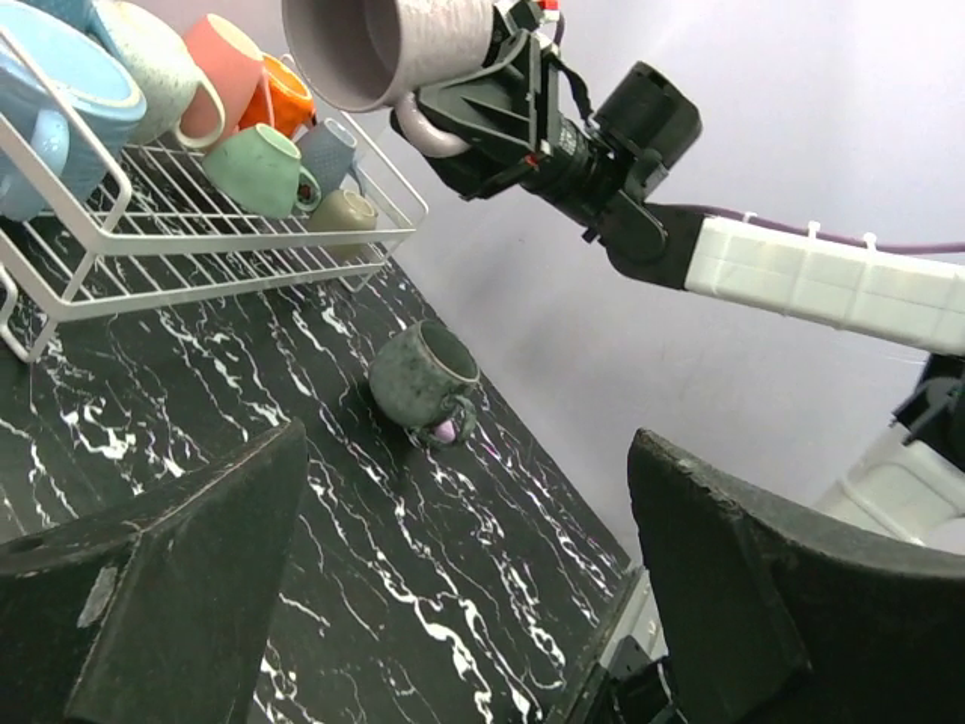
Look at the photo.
gripper opening for the dark grey mug at x=424, y=373	0.115 m
the dark grey mug at x=424, y=373 depth value	0.535 m
